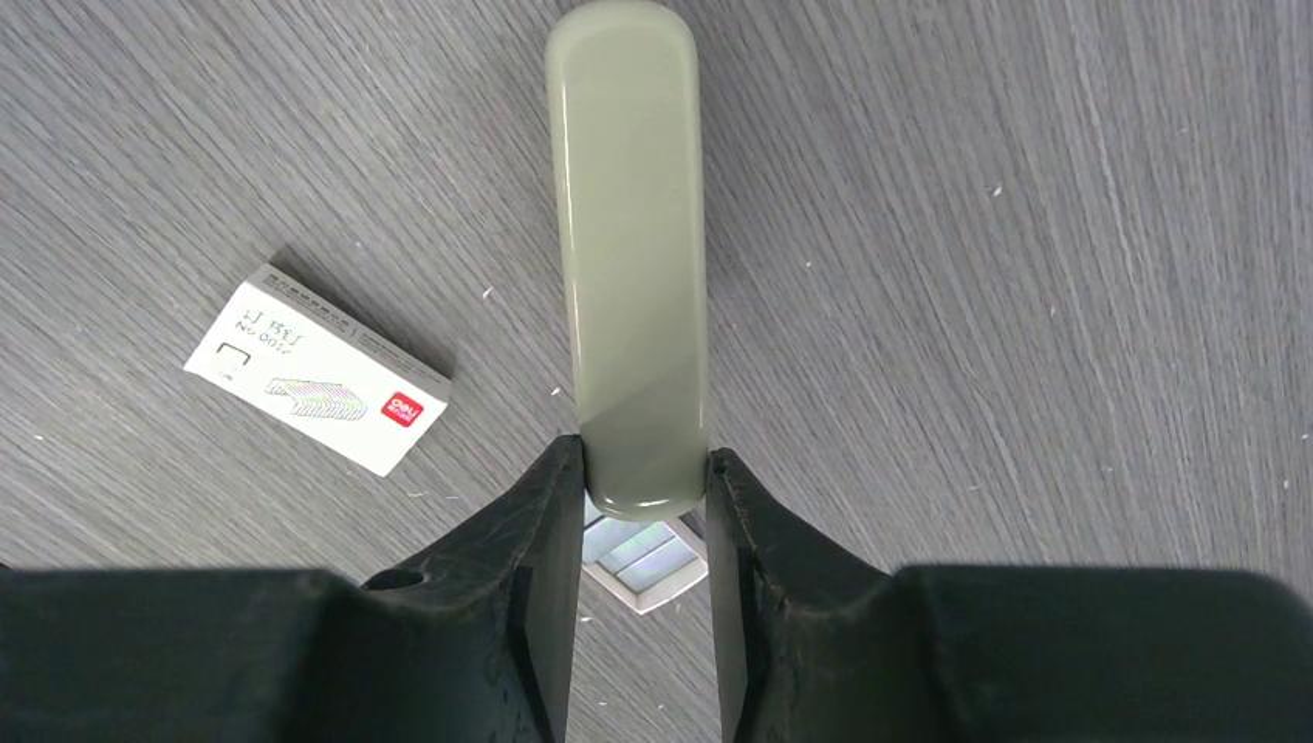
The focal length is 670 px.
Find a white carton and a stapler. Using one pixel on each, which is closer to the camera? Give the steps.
White carton: pixel (316, 369), depth ≈ 16.4 cm
Stapler: pixel (627, 249), depth ≈ 12.6 cm
Depths: 12.6 < 16.4
Answer: stapler
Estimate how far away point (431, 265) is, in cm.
17.1
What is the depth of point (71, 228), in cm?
15.6
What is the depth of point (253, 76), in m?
0.14
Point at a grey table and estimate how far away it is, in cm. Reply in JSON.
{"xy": [1005, 231], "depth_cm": 18.3}
